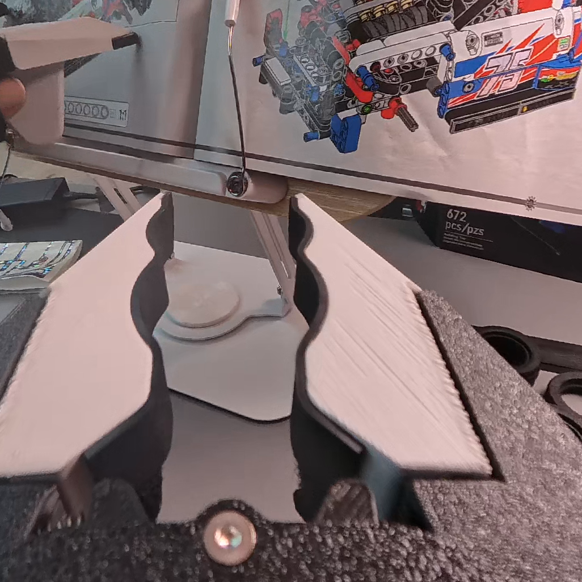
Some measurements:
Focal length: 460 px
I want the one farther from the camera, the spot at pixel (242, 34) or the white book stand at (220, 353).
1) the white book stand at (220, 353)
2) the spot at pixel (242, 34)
1) the white book stand at (220, 353)

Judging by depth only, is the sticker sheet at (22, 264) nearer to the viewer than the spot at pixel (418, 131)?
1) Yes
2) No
2) No

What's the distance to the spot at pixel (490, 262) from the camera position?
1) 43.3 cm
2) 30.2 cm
1) 43.3 cm

